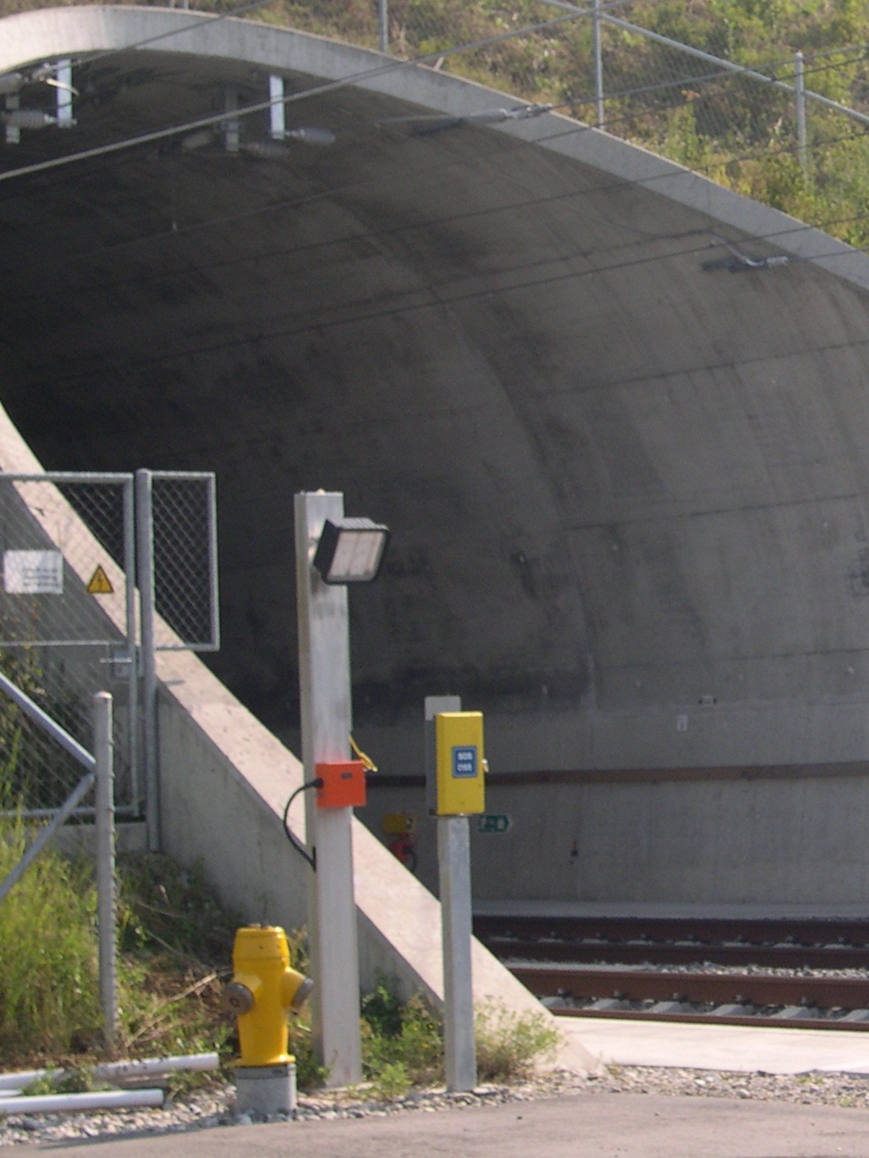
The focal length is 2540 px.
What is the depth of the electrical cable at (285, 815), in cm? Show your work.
Edge pixels: (316, 778), (311, 869)
Physical size ≈ 41.4 cm
Size in pixels = sqrt((316 - 311)^2 + (869 - 778)^2) = 91 px
Depth = focal length * physical size / size in pixels = 2540 * 41.4 / 91 = 1155.6 cm
